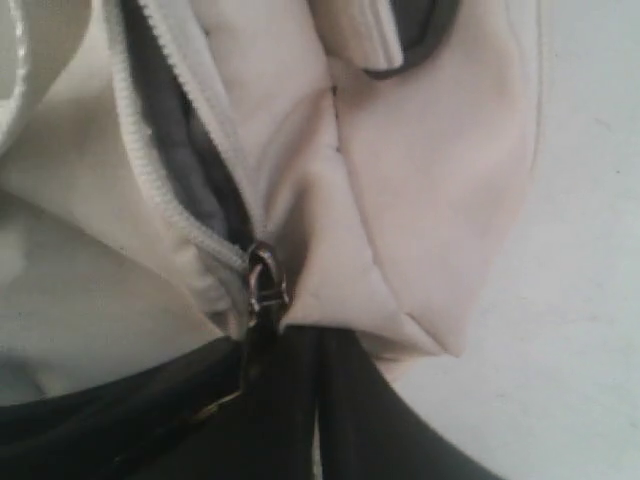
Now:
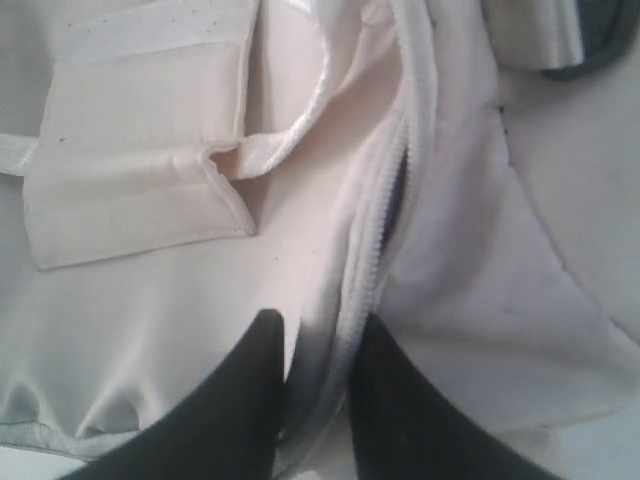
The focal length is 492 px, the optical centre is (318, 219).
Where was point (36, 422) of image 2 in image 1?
out of view
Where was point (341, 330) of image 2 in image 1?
moved
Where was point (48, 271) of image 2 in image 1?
out of view
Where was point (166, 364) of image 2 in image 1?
out of view
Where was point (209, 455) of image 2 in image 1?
on the gripper
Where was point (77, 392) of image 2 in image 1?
out of view
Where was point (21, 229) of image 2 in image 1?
out of view
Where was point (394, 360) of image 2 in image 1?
on the gripper
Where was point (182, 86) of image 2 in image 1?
out of view
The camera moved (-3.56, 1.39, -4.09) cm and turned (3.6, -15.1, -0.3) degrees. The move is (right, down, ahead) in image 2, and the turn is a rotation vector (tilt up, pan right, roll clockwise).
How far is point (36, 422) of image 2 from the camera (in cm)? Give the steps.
Same point in image 1: out of view, so can't triangulate
Depth ≈ 18.3 cm
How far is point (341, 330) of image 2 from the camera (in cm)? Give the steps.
Same point in image 1: it moved, so can't triangulate
Depth ≈ 9.9 cm
